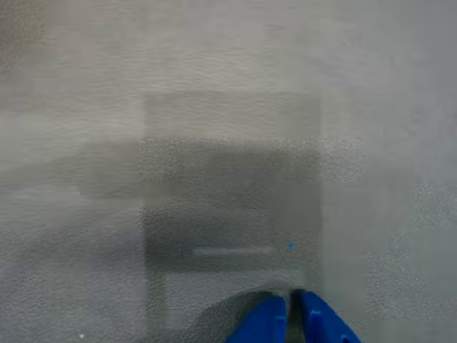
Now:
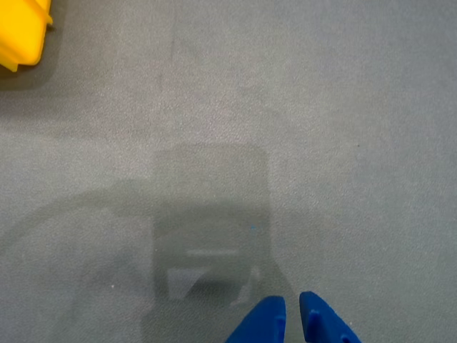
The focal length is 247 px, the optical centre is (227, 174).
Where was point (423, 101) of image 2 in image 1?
out of view
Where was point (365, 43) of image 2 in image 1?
out of view
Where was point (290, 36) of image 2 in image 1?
out of view
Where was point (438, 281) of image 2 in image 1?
out of view
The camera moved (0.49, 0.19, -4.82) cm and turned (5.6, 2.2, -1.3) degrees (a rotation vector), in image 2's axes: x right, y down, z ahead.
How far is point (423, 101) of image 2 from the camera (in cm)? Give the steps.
Same point in image 1: out of view, so can't triangulate
Depth ~ 13.8 cm
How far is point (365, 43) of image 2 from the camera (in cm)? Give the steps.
Same point in image 1: out of view, so can't triangulate
Depth ~ 13.8 cm
